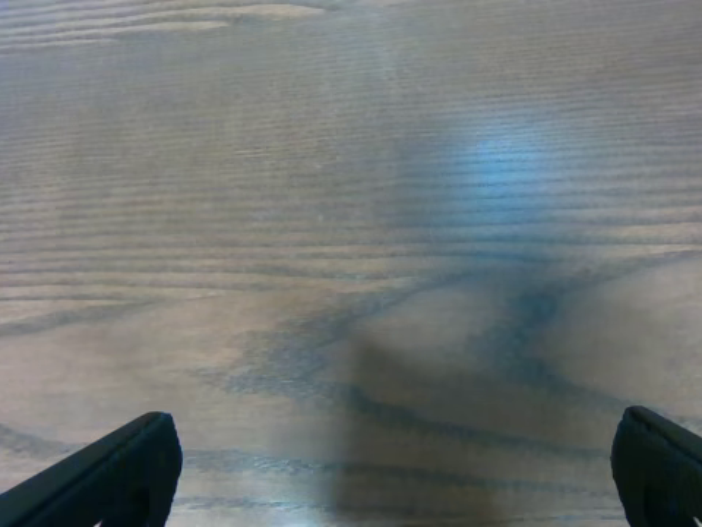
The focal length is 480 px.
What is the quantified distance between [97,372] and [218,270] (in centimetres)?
7.0

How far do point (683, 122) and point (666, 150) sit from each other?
2.0cm

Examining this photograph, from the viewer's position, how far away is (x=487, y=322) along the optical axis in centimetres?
19.8

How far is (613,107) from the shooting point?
0.23m

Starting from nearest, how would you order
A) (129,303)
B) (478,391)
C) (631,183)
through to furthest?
(478,391) → (631,183) → (129,303)

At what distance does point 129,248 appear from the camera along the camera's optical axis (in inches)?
9.66

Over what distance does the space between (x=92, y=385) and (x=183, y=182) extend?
107 mm

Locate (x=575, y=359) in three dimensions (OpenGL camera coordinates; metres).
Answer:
(0.091, -0.039, -0.186)

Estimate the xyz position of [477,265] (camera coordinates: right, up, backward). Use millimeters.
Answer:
(57, -1, -209)

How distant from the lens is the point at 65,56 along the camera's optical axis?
12.35 inches

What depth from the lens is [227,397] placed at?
206mm

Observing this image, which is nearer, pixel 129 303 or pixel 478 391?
pixel 478 391

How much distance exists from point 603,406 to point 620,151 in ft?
0.40

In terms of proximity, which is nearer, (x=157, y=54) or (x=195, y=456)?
(x=195, y=456)

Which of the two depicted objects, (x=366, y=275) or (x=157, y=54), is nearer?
(x=366, y=275)

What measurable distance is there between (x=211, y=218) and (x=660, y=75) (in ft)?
0.79

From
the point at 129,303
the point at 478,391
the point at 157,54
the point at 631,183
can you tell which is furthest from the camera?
the point at 157,54

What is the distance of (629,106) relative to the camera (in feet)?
0.75

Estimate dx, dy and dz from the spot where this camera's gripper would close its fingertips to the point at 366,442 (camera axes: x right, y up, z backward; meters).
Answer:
(0.000, -0.037, -0.093)

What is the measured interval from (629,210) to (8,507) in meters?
0.23

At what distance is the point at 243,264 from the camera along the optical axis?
0.755 ft

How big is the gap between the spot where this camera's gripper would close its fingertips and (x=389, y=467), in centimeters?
10.0

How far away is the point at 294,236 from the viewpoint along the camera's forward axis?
0.759 feet

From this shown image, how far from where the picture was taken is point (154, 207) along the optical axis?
253 mm

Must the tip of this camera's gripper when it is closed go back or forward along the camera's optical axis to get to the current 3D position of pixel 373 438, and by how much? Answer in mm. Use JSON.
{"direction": "forward", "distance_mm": 93}

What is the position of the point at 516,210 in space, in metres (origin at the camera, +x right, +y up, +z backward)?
(0.077, 0.025, -0.216)

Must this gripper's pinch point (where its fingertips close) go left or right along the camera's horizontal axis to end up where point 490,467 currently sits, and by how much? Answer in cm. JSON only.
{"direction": "right", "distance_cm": 4.7}
